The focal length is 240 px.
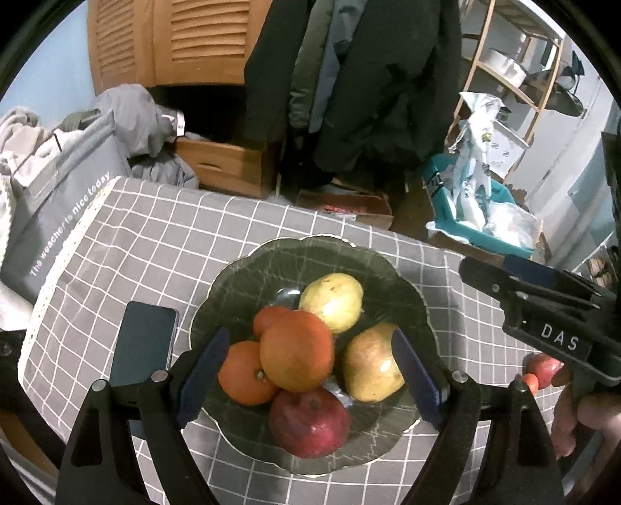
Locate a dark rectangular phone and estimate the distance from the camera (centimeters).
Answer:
(144, 346), 21.0 centimeters

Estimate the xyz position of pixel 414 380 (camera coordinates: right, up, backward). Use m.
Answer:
(0.043, -0.048, -0.081)

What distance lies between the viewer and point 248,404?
18.6cm

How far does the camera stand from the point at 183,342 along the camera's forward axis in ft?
0.763

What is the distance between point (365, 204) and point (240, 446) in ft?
2.300

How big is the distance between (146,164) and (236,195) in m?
0.342

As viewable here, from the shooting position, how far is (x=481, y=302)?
0.307 m

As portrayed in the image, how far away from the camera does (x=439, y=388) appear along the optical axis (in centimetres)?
6.4

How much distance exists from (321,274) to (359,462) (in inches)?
9.02

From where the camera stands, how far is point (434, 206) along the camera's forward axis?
488mm

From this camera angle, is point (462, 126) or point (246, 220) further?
point (462, 126)

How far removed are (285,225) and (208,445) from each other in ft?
0.928

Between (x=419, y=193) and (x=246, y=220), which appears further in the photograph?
(x=419, y=193)

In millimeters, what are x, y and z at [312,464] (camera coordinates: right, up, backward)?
(3, -207, -179)

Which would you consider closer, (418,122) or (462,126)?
(462,126)

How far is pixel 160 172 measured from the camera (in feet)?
1.945

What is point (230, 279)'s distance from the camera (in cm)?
24.9

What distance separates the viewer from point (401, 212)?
2.128 feet
